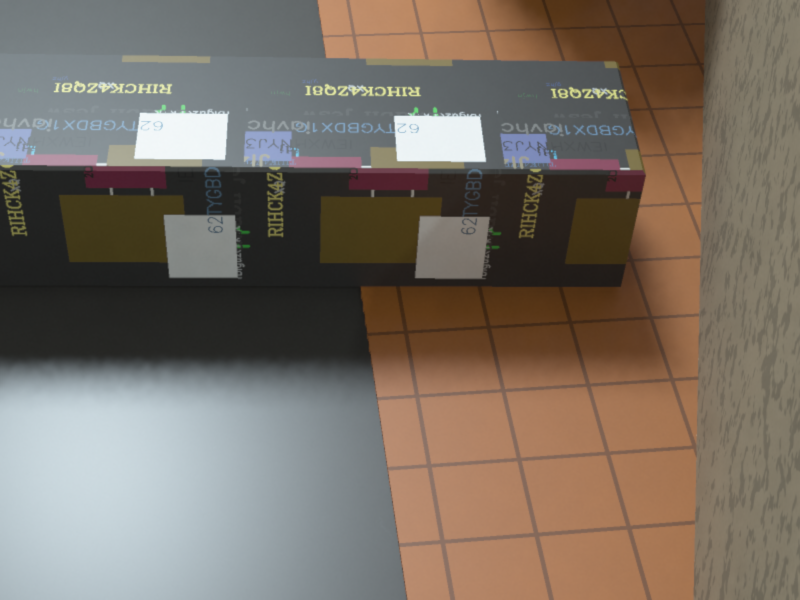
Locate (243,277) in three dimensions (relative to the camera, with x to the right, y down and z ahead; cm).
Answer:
(-3.8, -0.5, 34.5)

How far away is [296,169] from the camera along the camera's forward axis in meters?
0.32

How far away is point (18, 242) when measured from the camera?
334 millimetres

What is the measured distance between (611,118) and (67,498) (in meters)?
0.15

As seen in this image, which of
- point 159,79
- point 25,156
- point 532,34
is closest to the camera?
point 25,156

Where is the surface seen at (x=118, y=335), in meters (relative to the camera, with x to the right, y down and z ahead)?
(-0.066, 0.008, 0.337)

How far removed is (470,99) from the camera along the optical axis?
34.3cm

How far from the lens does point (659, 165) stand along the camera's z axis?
388 millimetres

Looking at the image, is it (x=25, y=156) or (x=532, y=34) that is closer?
(x=25, y=156)

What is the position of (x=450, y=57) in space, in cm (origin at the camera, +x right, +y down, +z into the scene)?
(1.5, -7.0, 41.8)

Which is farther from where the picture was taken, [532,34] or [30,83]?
[532,34]

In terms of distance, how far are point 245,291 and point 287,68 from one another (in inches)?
2.16

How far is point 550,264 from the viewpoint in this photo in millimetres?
347

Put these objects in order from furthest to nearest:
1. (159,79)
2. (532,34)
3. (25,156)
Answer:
(532,34) > (159,79) > (25,156)

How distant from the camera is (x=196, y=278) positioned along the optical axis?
345 millimetres

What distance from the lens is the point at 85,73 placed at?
343 millimetres

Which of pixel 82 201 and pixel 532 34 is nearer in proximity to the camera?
pixel 82 201

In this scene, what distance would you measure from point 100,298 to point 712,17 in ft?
0.64

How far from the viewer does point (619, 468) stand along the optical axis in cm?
31.5

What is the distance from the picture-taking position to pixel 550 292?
352mm

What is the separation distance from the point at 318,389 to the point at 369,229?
3.9 cm

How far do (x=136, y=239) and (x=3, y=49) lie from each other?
0.360 ft

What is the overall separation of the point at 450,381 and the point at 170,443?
0.07 m
